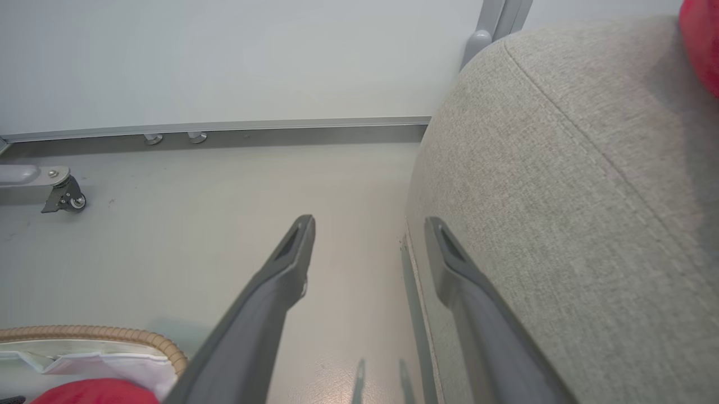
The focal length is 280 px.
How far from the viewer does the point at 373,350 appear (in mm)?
356

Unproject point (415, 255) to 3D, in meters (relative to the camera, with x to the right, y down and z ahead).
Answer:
(0.063, 0.059, 0.303)

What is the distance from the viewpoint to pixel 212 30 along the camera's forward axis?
41.2 centimetres

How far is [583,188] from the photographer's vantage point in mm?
117

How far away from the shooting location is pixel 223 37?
421 millimetres

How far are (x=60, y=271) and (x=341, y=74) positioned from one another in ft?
1.86

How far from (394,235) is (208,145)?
1.523 feet

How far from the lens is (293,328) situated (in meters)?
0.37

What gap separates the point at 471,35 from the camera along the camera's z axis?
0.43m

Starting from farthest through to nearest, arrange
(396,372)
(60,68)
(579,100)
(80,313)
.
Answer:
(60,68) → (80,313) → (396,372) → (579,100)

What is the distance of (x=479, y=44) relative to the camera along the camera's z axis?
434 millimetres

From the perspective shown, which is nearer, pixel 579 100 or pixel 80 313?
pixel 579 100

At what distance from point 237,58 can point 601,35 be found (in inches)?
18.44

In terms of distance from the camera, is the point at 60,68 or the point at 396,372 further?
the point at 60,68

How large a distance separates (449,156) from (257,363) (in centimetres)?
18.5

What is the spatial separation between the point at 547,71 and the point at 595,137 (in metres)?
0.06

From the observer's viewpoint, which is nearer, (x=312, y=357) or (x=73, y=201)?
(x=312, y=357)

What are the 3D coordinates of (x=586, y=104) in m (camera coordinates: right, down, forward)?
(0.113, -0.048, 0.133)

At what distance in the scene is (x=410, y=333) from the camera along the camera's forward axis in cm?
36.8

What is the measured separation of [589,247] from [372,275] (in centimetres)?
33.4

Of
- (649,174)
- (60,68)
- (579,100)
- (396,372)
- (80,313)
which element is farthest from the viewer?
(60,68)

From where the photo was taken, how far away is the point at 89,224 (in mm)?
483

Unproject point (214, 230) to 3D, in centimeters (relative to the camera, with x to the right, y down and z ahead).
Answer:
(-24.9, 5.2, 47.3)
